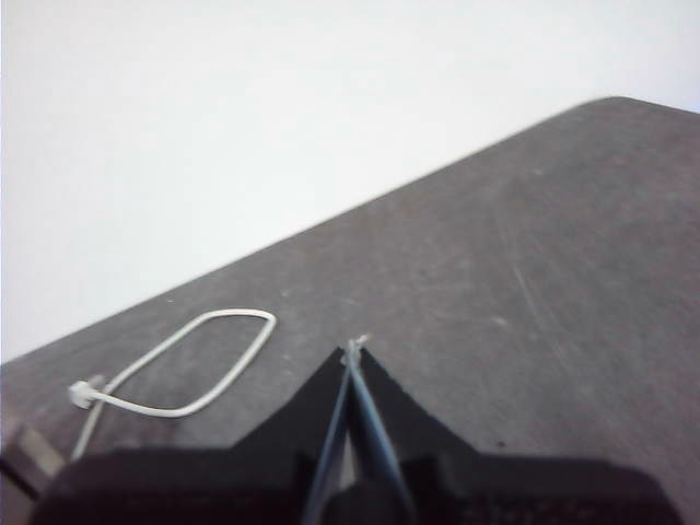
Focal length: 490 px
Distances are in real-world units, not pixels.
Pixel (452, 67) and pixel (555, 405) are 0.54 metres apart.
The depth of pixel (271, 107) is 0.71 metres.
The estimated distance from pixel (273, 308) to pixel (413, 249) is 0.18 metres.
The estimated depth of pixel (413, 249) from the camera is 0.58 metres.
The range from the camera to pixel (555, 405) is 0.32 metres.
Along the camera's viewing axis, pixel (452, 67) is 0.71 metres out.
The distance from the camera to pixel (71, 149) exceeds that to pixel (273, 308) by 0.10 metres.
